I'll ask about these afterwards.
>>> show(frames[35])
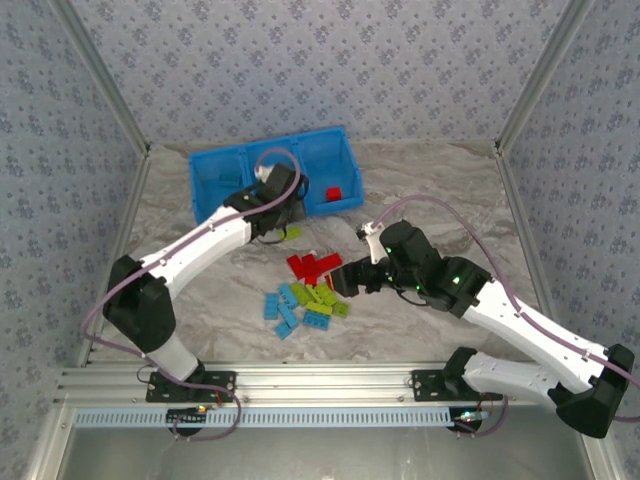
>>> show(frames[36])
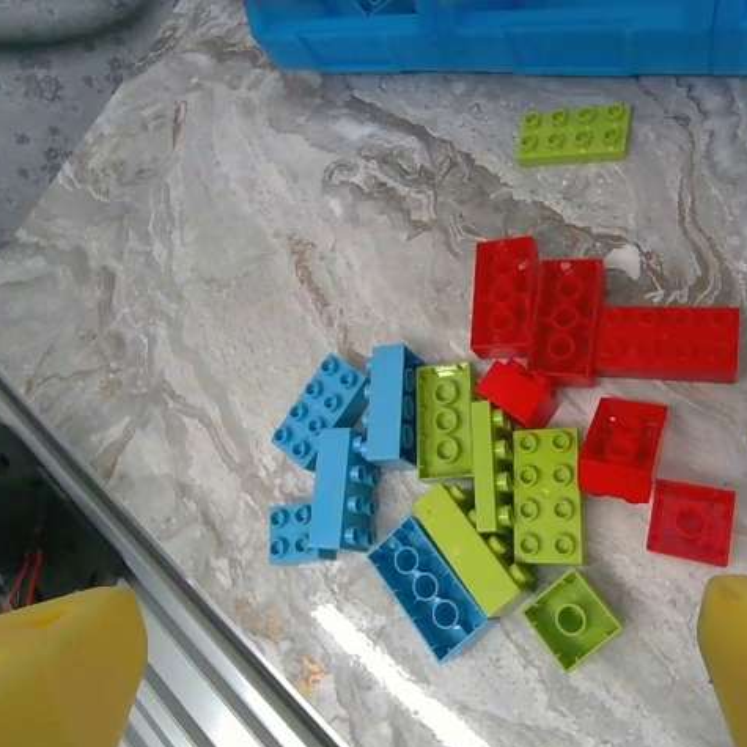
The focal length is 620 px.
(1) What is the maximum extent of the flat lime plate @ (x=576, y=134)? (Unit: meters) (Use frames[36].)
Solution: 0.063
